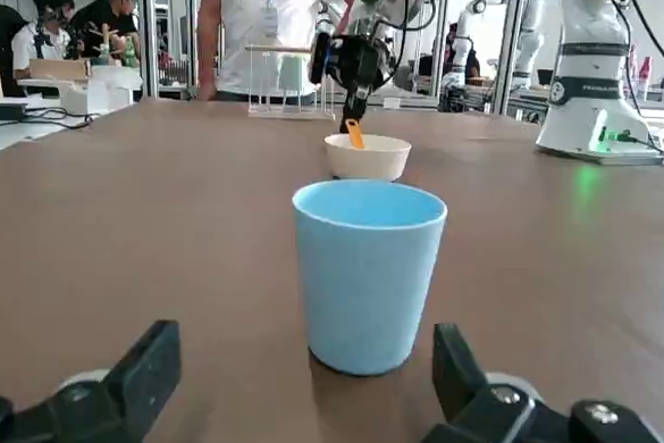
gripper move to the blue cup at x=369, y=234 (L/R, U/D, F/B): 2.3 centimetres to the right / 2.6 centimetres up / 3.2 centimetres forward
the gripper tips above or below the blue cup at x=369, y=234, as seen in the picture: below
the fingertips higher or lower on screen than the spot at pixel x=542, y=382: higher
